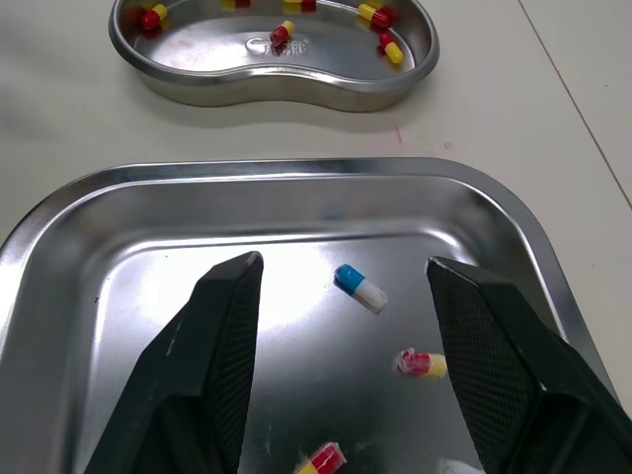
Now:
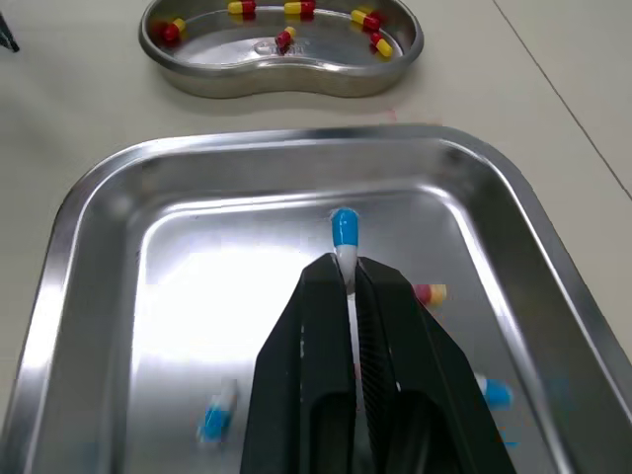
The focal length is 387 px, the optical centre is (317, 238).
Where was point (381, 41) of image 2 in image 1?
[391, 45]
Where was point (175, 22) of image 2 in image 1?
[155, 8]
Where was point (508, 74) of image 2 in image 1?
[529, 89]
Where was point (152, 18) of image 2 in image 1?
[127, 4]
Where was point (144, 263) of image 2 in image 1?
[104, 310]
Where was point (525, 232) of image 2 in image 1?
[542, 300]
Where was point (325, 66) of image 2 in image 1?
[326, 78]
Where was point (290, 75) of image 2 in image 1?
[285, 86]
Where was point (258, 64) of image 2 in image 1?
[249, 72]
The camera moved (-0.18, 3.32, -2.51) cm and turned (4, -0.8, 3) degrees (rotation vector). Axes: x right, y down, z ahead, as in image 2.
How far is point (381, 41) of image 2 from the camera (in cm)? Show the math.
In image 1: (391, 45)
Lens distortion: small
Without the rotation = (391, 45) rotated by (-4, 0.8, -3) degrees = (385, 74)
Shift in y = 74 - 41 = 33 px
Pixels from centre = 74 - 238 = -164 px
Depth = (focal length · move down - pixels from centre · move ahead) / shift = (387 · 3.32 - (-164) · (-2.51)) / 33 = (1284.84 - 411.64) / 33 = 873.2 / 33 = 26.5 cm
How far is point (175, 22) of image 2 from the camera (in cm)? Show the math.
In image 1: (155, 8)
Lens distortion: small
Without the rotation = (155, 8) rotated by (-4, 0.8, -3) degrees = (157, 52)
Shift in y = 52 - 22 = 30 px
Pixels from centre = 52 - 238 = -186 px
Depth = (focal length · move down - pixels from centre · move ahead) / shift = (387 · 3.32 - (-186) · (-2.51)) / 30 = (1284.84 - 466.86) / 30 = 817.98 / 30 = 27.3 cm
